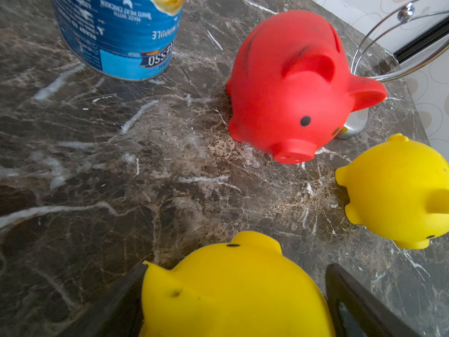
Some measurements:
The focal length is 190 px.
Would the gripper have to move left or right to meet the yellow piggy bank at <410, 203>? Answer: right
Would the gripper have to move left or right to meet the blue-labelled tin can? Answer: left
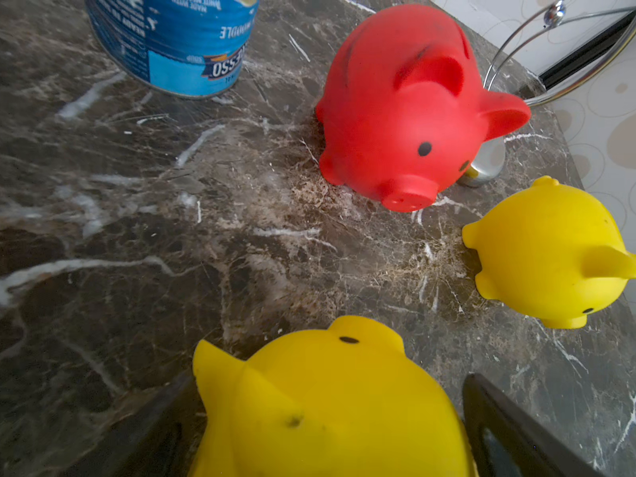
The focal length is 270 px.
Would the gripper have to move left or right to meet the yellow piggy bank at <560, 265>? Answer: right
Would the gripper have to move left or right to meet the blue-labelled tin can? Answer: left
